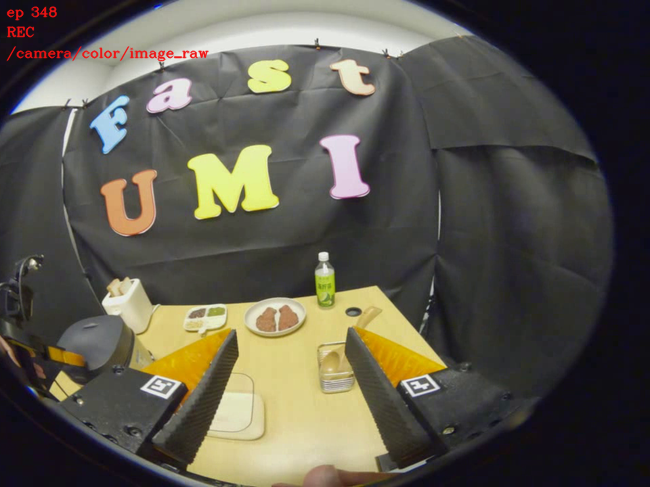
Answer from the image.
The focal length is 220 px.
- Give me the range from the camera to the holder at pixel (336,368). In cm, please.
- 36.9 cm
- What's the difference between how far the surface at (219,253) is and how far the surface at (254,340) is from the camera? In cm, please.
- 27.0 cm
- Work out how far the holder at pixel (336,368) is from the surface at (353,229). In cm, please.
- 67.1 cm
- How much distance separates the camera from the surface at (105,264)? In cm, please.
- 60.4 cm
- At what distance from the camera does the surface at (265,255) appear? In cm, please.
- 86.9 cm
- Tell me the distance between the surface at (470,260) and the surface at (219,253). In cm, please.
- 110.8 cm
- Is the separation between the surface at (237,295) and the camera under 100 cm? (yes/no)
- Yes
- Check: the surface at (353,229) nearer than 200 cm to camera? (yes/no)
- Yes
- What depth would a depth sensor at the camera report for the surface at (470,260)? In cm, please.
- 83.5 cm
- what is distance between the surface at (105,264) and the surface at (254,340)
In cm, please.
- 82.2 cm
